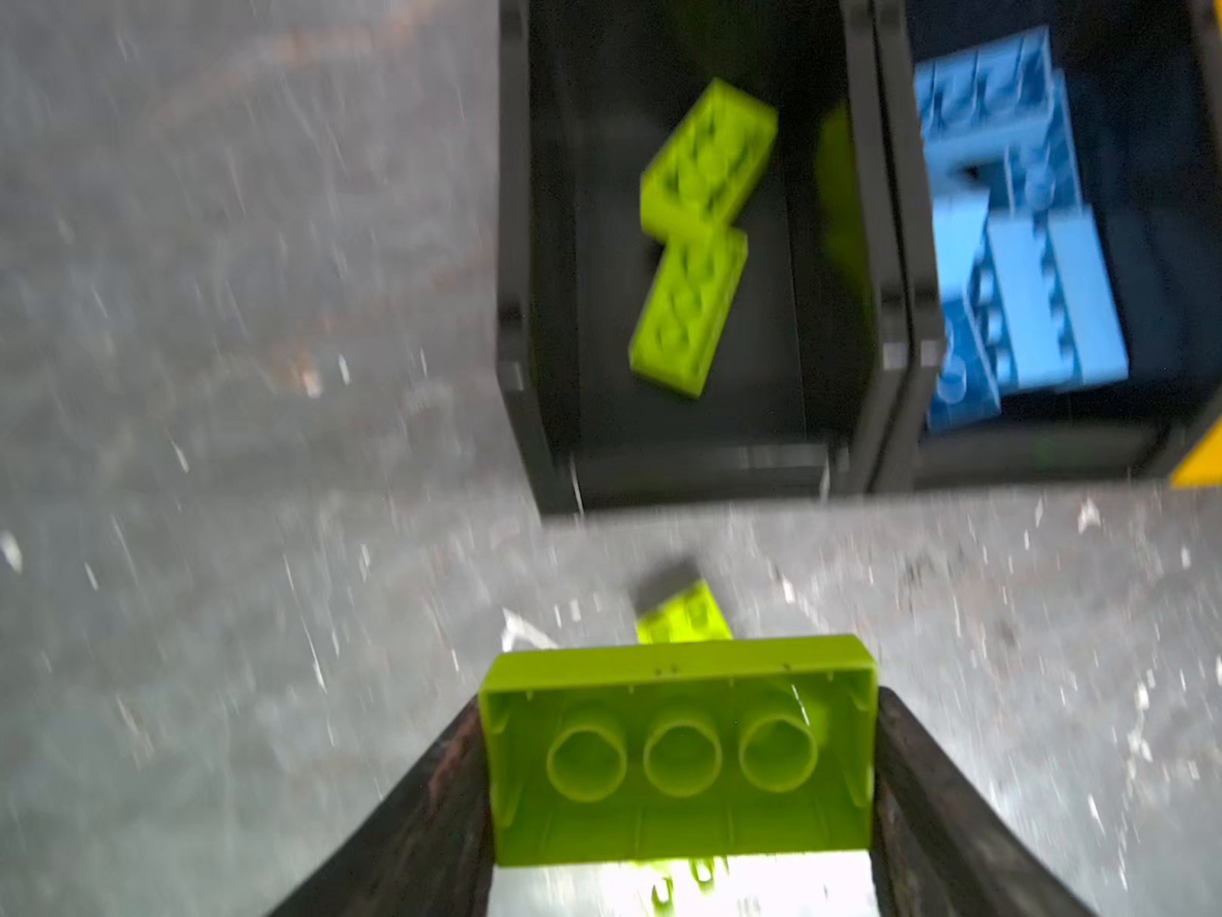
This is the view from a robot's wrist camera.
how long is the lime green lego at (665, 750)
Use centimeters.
6.0

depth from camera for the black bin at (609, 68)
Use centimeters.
20.9

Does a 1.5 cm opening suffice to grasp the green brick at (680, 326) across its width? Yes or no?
No.

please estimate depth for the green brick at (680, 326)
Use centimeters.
21.0

